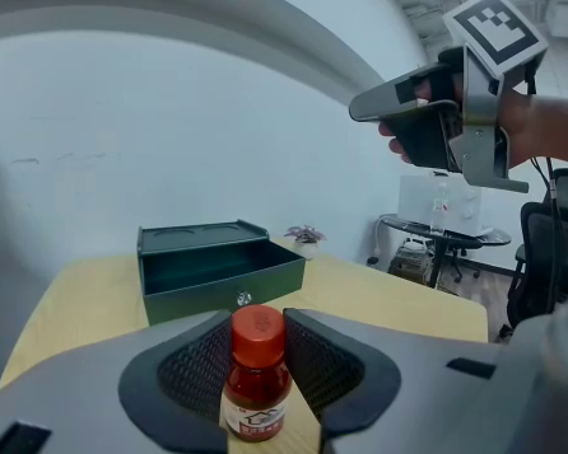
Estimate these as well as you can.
the bottle at (260, 389) depth (from camera): 96 millimeters
depth reading for point (194, 350): 68 millimeters
point (189, 183) vs point (93, 173) depth delta: 161 millimeters
Euclidean the bottle at (260, 389)–point (189, 183): 490 millimeters
farther from viewpoint point (231, 204) vs point (417, 258): point (417, 258)
